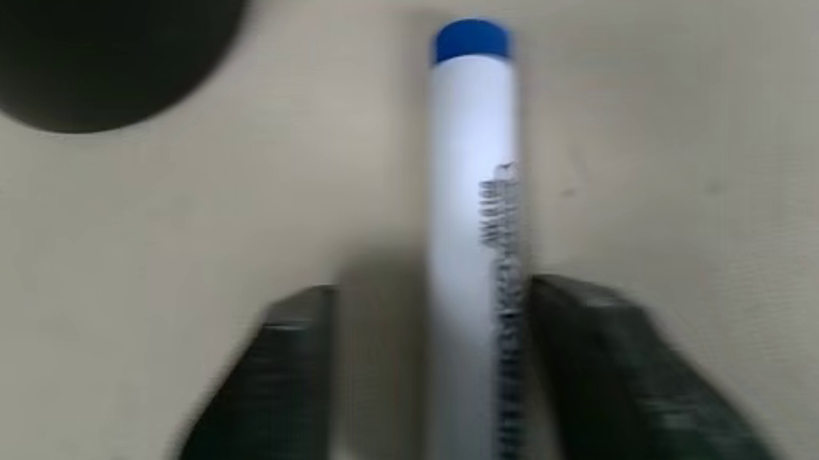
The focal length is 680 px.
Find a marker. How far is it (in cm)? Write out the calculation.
Pixel: (476, 402)
Endpoints: (429, 330), (519, 328)
Size in the image = √((519 - 429)² + (330 - 328)²) = 90 px
Real size ≈ 1.3 cm
Distance = focal length × real size / size in the image = 680 × 1.3 / 90 = 9.8 cm
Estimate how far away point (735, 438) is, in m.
0.07
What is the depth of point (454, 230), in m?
0.10
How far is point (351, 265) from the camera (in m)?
0.11
